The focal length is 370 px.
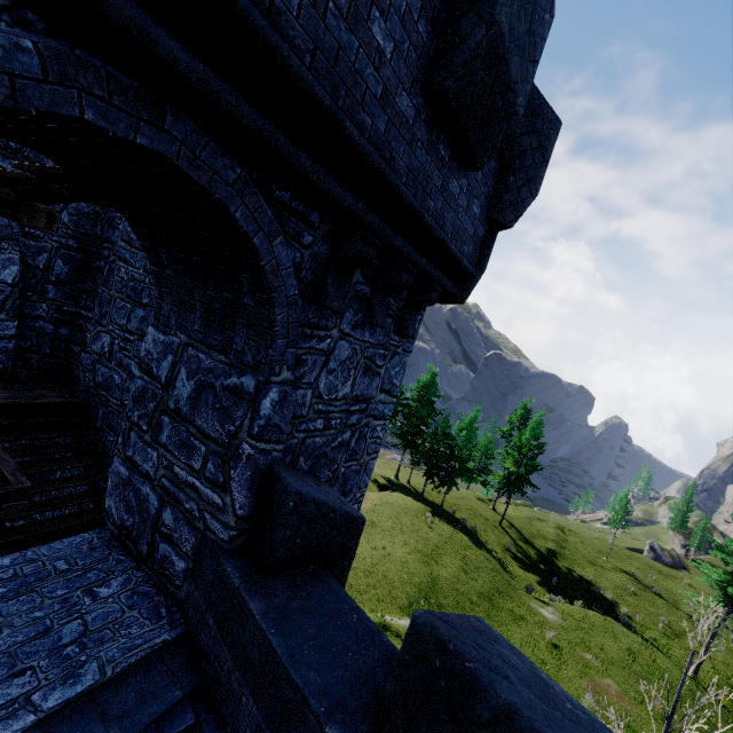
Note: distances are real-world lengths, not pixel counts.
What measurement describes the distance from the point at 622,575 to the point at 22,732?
48151mm

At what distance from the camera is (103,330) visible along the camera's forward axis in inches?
328

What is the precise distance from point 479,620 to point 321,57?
4.36m

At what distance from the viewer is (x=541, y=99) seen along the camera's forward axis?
5.59 meters

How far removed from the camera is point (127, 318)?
785cm

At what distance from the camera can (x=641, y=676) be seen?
20.8 m

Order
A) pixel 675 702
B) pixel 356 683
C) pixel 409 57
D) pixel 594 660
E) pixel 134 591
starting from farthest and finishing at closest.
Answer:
pixel 594 660 > pixel 675 702 > pixel 134 591 > pixel 409 57 > pixel 356 683

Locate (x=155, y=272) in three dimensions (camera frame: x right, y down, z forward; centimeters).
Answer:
(-248, -111, 430)

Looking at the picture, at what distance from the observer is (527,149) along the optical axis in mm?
5676

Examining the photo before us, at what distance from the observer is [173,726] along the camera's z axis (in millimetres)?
3012

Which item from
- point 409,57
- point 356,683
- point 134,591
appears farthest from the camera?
point 134,591

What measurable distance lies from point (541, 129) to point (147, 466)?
7332 millimetres

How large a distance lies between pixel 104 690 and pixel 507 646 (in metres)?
3.34

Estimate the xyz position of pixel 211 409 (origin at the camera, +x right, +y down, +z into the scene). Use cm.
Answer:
(-165, 46, 389)

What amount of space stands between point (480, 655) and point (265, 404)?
2.54 metres

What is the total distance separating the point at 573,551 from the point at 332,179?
47355 millimetres

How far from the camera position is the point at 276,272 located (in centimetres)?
316

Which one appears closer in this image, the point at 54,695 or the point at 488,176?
the point at 54,695

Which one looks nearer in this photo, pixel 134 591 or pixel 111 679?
pixel 111 679

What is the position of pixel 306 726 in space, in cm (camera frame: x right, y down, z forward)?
(-41, 243, 247)

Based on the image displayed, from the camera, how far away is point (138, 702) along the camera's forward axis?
120 inches

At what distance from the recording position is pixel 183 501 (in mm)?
4016

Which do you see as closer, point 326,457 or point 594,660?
point 326,457
